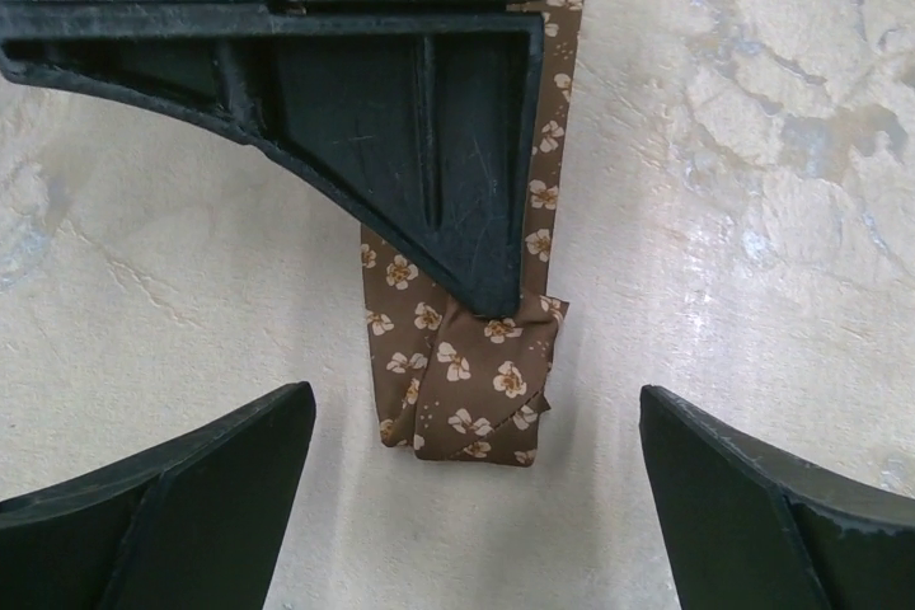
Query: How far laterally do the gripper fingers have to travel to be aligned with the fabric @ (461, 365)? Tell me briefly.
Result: Probably 0.4 cm left.
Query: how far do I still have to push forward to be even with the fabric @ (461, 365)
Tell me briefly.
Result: About 1.2 cm along the axis.
